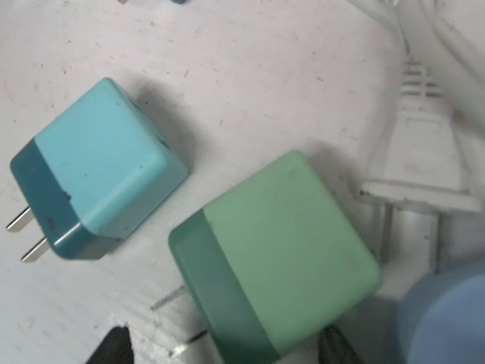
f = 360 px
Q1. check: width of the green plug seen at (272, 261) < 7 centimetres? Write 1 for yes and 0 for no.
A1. 1

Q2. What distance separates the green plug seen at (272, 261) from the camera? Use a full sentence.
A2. The camera sees the green plug seen at (272, 261) at a depth of 9.6 centimetres.

